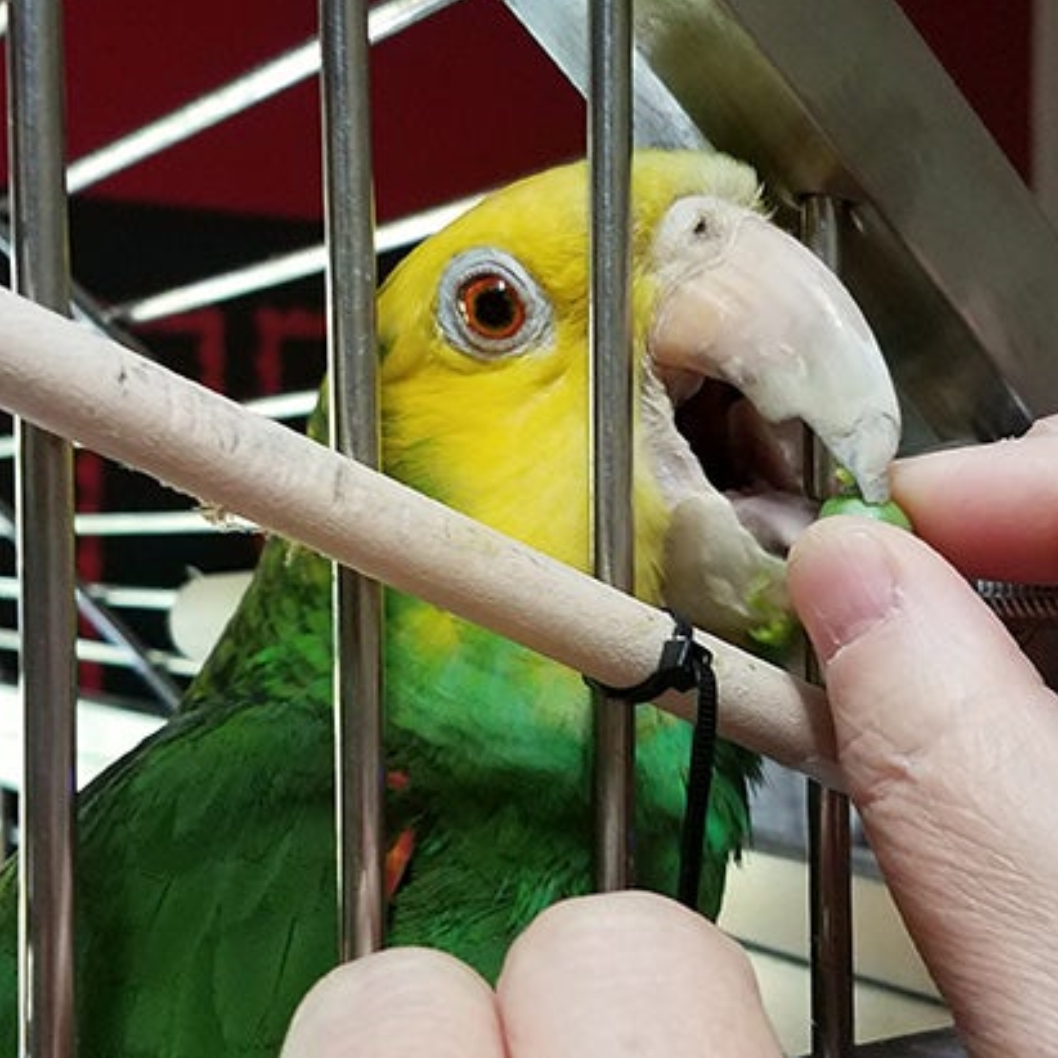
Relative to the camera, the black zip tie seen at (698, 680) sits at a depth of 8.4 inches.
